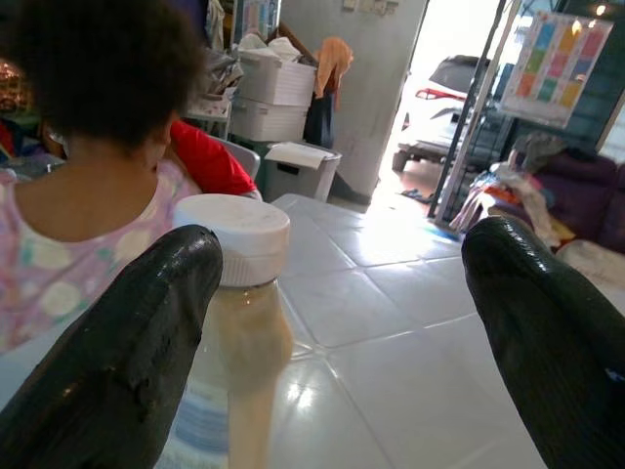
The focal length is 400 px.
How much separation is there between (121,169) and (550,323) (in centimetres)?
49.6

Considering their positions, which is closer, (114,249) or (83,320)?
(83,320)

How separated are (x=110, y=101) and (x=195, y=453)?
16.52 inches

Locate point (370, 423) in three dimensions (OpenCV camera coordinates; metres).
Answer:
(0.036, 0.118, 0.243)

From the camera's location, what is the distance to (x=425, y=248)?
55.7 cm

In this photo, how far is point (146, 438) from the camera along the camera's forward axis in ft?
0.21

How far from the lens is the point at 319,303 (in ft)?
1.20

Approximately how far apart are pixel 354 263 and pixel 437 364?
0.561 feet

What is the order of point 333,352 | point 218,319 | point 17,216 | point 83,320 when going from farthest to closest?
point 17,216 → point 333,352 → point 218,319 → point 83,320

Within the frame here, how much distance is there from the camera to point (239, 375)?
128 mm

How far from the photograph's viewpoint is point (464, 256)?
102 millimetres

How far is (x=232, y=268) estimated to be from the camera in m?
0.12

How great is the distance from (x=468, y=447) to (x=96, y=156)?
464 mm

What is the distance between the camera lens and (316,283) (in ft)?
1.30

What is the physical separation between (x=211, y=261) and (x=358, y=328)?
26.5cm

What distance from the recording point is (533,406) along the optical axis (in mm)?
75

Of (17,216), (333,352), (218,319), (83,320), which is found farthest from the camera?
(17,216)

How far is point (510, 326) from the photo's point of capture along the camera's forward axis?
0.08 m

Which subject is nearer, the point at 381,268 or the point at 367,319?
the point at 367,319

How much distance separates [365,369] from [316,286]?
0.12m

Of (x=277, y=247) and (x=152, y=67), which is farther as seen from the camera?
(x=152, y=67)

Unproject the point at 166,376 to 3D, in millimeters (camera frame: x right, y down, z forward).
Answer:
(-25, 25, 68)

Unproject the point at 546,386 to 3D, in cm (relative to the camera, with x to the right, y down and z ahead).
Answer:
(4.2, 2.7, 7.0)
